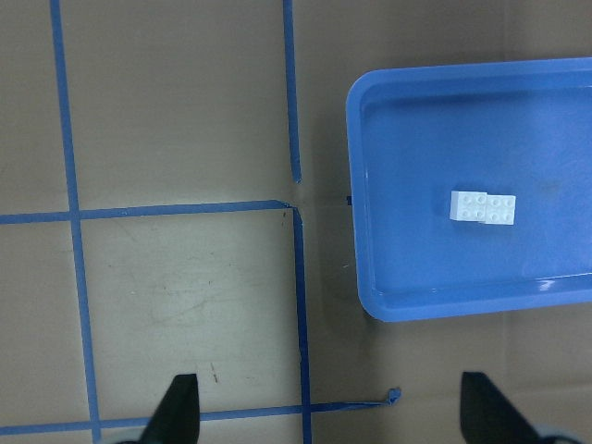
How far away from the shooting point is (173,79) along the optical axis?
458 millimetres

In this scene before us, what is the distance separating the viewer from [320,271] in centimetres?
48.7

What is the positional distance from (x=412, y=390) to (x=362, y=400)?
2.37 inches

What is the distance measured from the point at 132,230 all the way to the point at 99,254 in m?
0.045

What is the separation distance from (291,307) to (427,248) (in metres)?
0.169

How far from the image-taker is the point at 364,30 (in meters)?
0.464

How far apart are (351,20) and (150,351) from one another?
0.428 m

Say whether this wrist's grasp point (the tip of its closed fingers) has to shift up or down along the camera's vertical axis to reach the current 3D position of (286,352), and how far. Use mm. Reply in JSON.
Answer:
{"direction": "down", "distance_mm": 91}

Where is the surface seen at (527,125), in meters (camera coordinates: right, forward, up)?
(0.259, 0.483, 0.111)

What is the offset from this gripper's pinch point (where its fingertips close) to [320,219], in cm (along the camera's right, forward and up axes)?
(1.2, 32.1, 6.2)

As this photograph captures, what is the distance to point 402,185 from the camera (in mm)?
482

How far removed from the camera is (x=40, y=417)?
0.482 m

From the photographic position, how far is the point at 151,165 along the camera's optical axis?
465mm

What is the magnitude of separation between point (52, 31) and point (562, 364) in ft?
2.256

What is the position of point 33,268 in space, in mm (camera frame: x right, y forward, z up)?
(-288, 467, -49)

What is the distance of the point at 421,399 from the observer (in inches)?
20.01

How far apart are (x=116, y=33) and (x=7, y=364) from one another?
38.1cm

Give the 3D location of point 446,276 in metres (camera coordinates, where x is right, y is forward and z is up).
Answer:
(0.171, 0.495, -0.060)

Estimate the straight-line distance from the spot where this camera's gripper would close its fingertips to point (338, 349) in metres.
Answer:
0.349

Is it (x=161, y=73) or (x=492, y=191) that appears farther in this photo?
(x=492, y=191)

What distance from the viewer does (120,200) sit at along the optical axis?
0.466 m

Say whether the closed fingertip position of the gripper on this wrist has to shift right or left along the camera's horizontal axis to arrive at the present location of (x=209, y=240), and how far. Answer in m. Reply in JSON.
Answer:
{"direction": "left", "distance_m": 0.111}

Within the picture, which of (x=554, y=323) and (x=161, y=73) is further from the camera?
(x=554, y=323)

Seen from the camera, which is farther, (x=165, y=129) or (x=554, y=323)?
(x=554, y=323)

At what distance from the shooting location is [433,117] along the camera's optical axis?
18.74 inches
